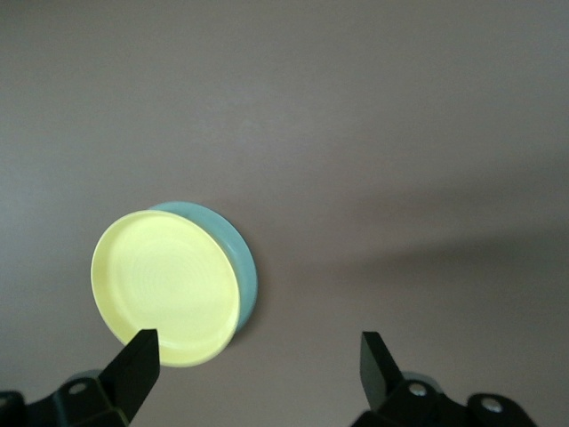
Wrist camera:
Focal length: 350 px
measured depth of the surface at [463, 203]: 13.1 inches.
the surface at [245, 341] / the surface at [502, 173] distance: 13.1 inches.
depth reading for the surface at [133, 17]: 14.8 inches.
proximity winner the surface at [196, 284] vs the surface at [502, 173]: The surface at [502, 173].
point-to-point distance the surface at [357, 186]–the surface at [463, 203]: 4.1 inches.
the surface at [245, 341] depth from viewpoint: 16.4 inches.
